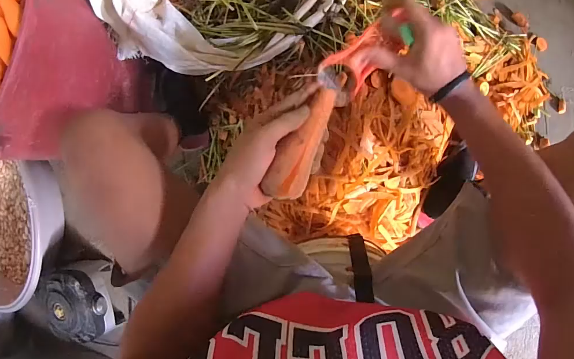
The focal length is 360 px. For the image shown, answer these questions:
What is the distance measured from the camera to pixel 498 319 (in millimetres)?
334

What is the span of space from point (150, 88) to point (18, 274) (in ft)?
2.587

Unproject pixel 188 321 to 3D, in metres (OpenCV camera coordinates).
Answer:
(-0.101, 0.148, 0.339)

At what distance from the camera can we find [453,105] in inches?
13.90

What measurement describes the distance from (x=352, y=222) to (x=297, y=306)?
1.210 ft

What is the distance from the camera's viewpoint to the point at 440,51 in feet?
1.073

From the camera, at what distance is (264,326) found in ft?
1.065

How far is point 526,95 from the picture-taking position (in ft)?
2.548

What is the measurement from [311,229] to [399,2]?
0.484 metres

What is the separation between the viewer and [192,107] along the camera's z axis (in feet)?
2.816

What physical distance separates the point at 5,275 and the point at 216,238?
3.534 feet

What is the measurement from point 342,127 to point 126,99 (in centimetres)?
47.5

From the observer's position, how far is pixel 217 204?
365 mm

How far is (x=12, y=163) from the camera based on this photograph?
0.922 metres

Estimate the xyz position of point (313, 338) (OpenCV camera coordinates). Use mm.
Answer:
(27, 156, 324)

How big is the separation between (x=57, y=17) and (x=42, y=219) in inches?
21.72

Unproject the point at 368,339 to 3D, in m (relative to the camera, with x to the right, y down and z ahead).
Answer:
(0.074, 0.144, 0.293)

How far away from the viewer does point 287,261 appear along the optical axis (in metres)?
0.467
